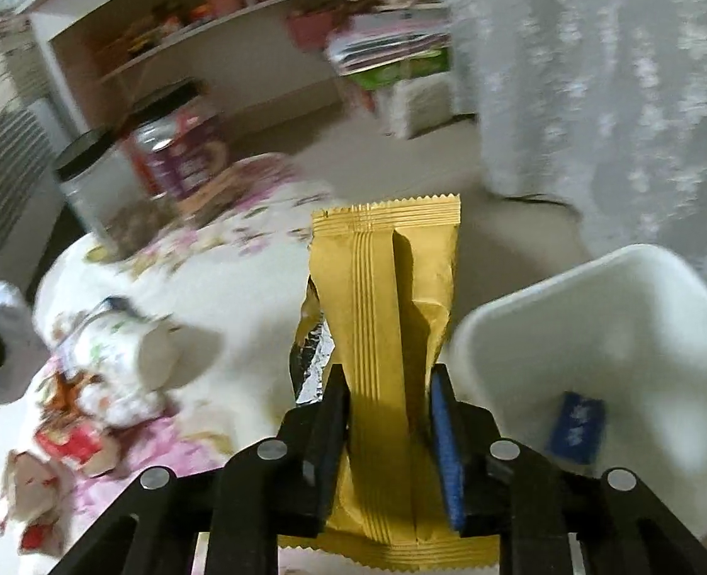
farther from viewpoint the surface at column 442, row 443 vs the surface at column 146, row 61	The surface at column 146, row 61
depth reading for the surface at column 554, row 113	533 mm
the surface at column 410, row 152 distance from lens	938 mm
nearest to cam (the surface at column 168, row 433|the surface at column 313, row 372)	The surface at column 313, row 372
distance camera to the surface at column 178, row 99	362 mm
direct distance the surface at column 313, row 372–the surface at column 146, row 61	1278 mm
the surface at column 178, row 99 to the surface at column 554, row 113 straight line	559 mm
